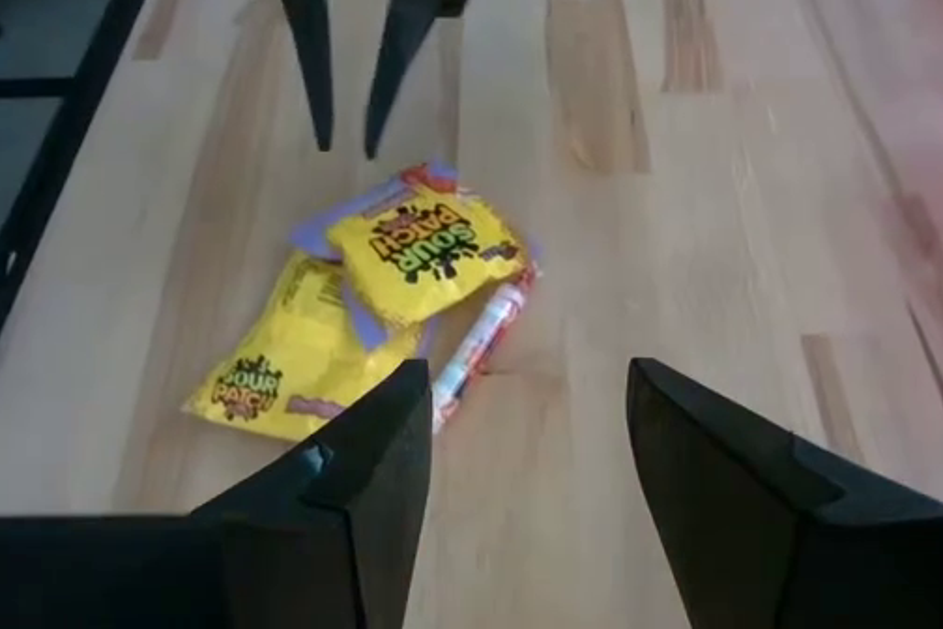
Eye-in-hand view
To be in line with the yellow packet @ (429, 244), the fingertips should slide 33mm to the left.
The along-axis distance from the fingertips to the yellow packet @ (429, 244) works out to 126mm.
